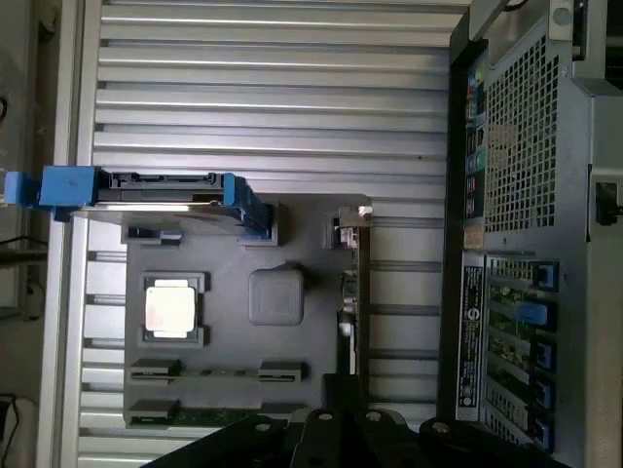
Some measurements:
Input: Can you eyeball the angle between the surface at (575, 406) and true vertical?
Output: 3°
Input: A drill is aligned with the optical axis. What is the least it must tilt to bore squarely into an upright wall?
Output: 87°
